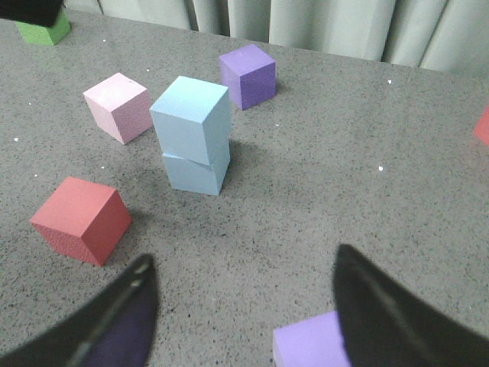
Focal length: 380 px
Right or left: which way to slide the gripper toward the pink cube at column 119, row 102? Answer in a sentence.

From the hand's current position, the pink cube at column 119, row 102 is to the left.

Checking: how far is the pink cube at column 119, row 102 from my camera right now? Answer in a sentence.

The z-distance from the camera to the pink cube at column 119, row 102 is 0.481 m.

